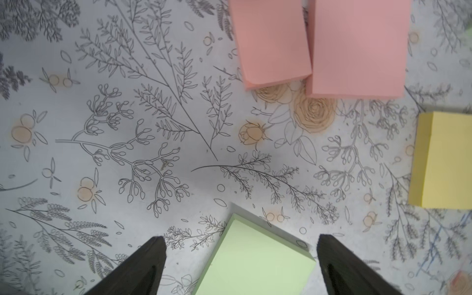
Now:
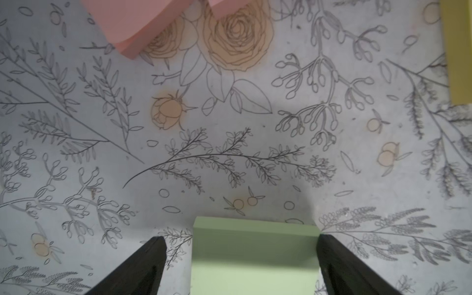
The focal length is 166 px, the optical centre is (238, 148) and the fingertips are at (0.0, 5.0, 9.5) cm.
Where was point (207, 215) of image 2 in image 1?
[244, 217]
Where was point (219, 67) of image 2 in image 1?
[296, 123]
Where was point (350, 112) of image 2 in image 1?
[357, 184]
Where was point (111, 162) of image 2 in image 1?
[193, 149]
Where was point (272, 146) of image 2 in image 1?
[307, 185]
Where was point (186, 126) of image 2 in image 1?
[259, 148]
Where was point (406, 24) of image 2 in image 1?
[398, 150]
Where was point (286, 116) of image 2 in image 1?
[323, 171]
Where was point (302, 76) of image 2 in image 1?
[340, 152]
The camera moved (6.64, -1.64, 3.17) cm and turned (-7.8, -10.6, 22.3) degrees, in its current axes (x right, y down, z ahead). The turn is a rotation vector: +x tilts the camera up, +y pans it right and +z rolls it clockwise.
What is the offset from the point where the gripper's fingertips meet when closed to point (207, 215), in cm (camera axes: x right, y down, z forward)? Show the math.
Match in image 1: (244, 217)
Lens distortion: small
Without the rotation = (244, 217) rotated by (7.8, 10.6, -22.3) degrees = (295, 181)
Parallax in x = 295 − 207 = 88 px
Pixels from centre = 295 − 238 = 57 px
Depth = (focal length × move right − pixels from centre × move ahead) / parallax = (166 × 6.64 − 57 × 3.17) / 88 = (1102.24 − 180.69) / 88 = 921.55 / 88 = 10.5 cm
Right of the camera ≈ -2.0 cm
Down from the camera ≈ 4.0 cm
Offset = (right, down, depth) − fingertips = (-2.0, 4.0, 10.5) − (0.0, 5.0, 9.5) = (-2.0, -1.0, 1.0) cm
Would the fingertips close on that exact spot? maybe
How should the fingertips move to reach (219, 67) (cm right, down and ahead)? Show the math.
Match in image 1: (296, 123)
Lens distortion: small
Without the rotation = (296, 123) rotated by (7.8, 10.6, -22.3) degrees = (315, 67)
Parallax in x = 315 − 219 = 96 px
Pixels from centre = 315 − 238 = 77 px
Depth = (focal length × move right − pixels from centre × move ahead) / parallax = (166 × 6.64 − 77 × 3.17) / 96 = (1102.24 − 244.09) / 96 = 858.15 / 96 = 8.9 cm
Right of the camera ≈ -1.0 cm
Down from the camera ≈ -4.1 cm
Offset = (right, down, depth) − fingertips = (-1.0, -4.1, 8.9) − (0.0, 5.0, 9.5) = (-1.0, -9.1, -0.6) cm
Would the fingertips close on that exact spot? no
